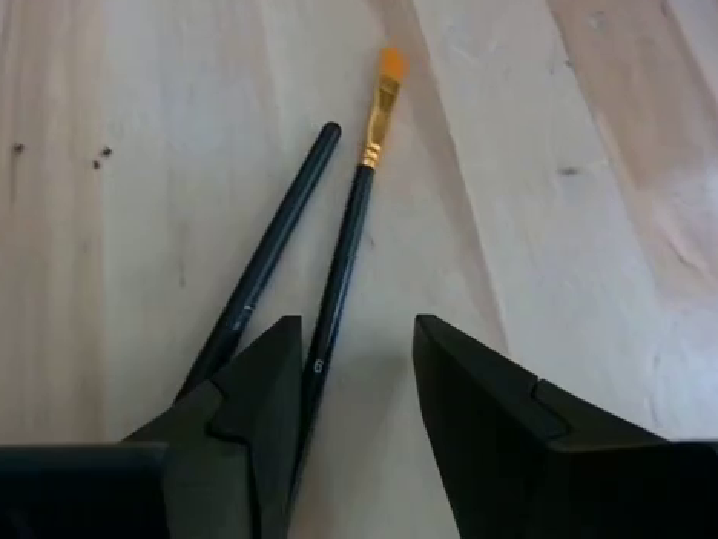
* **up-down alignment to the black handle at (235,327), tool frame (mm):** 5 up
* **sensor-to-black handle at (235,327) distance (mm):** 108
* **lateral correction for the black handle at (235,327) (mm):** 29 left
